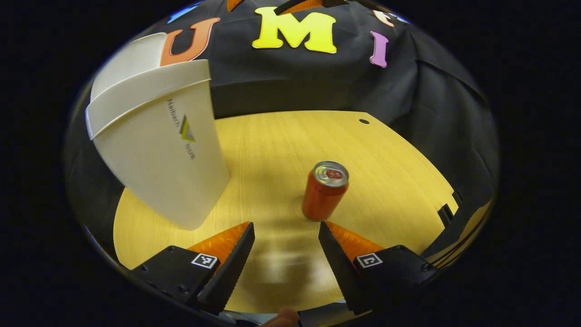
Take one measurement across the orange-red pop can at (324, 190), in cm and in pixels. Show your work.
Actual span ≈ 5.4 cm
Edges: (306, 187), (344, 195)
Span in pixels = sqrt((344 - 306)^2 + (195 - 187)^2) = 39 px
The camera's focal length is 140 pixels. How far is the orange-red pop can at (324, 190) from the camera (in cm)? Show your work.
Depth = focal length * actual span / span in pixels = 140 * 5.4 / 39 = 19.4 cm
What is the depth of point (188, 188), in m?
0.183
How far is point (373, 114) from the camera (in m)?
0.741
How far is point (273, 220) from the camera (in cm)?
24.5
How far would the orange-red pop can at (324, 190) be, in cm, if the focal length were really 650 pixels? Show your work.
Depth = focal length * actual span / span in pixels = 650 * 5.4 / 39 = 90.0 cm
